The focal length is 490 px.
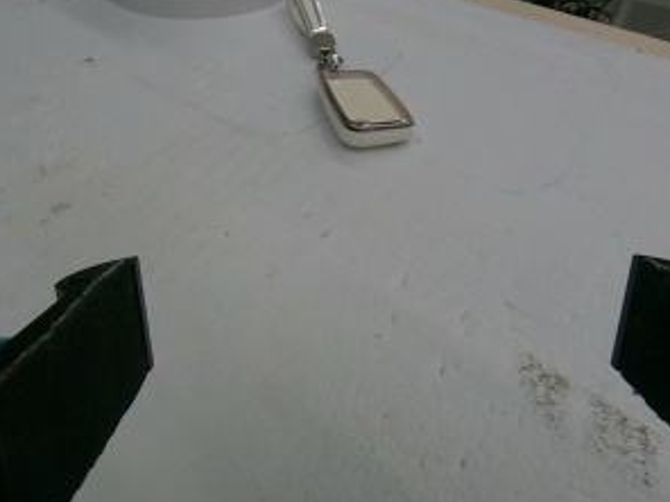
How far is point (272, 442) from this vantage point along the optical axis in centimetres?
16.2

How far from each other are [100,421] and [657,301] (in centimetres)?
9.5

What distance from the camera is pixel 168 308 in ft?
0.641

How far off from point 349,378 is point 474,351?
4.9 centimetres

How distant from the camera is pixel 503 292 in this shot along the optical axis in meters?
0.205

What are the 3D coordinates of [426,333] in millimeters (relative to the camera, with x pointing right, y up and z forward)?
(36, -32, 191)

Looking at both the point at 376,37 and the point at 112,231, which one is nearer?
the point at 112,231

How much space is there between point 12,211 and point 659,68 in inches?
15.73

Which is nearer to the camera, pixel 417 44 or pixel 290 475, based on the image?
pixel 290 475

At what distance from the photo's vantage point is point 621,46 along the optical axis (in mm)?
355

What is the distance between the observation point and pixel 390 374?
0.588 ft

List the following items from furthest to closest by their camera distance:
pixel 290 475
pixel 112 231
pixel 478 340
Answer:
pixel 112 231
pixel 478 340
pixel 290 475

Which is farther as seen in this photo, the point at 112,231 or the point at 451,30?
the point at 451,30

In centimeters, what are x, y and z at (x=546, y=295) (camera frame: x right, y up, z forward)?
(8.8, -1.8, 20.5)

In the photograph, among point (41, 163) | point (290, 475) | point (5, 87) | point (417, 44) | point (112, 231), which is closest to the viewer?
point (290, 475)

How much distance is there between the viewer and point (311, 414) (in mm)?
168

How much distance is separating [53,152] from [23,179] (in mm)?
23

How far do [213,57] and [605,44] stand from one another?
0.913 ft

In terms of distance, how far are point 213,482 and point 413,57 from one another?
0.288m

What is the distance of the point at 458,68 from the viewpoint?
32.7cm

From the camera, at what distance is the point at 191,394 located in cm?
17.2

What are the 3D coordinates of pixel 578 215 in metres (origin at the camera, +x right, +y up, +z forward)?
(0.117, 0.017, 0.237)

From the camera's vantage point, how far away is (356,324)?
0.633 ft
